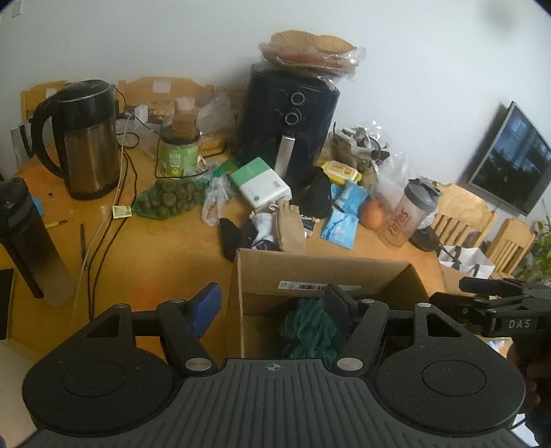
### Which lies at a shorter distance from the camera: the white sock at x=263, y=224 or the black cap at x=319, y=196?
the white sock

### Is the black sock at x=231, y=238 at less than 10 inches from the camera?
no

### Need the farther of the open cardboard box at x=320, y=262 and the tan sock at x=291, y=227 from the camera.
the tan sock

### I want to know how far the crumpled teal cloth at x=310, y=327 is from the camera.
12.3 inches

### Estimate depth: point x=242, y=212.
23.1 inches

